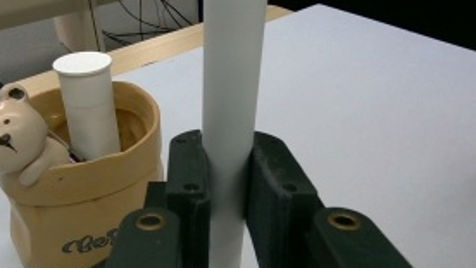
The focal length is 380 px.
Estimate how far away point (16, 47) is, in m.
2.21
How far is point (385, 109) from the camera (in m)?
0.31
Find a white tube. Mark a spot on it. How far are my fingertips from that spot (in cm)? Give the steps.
Where the fingertips would meet: at (224, 161), depth: about 11.4 cm
White tube: at (81, 68), depth: about 16.8 cm
Ahead = object depth - fingertip depth = 16.8 - 11.4 = 5.4 cm
Right of the fingertips: about -5.9 cm
Down from the fingertips: about -3.8 cm
Total distance = sqrt(ahead^2 + right^2 + down^2) = sqrt(5.4^2 + (-5.9)^2 + (-3.8)^2) = 8.9 cm
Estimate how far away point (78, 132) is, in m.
0.18
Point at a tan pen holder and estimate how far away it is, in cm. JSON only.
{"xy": [69, 210], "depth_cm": 15.8}
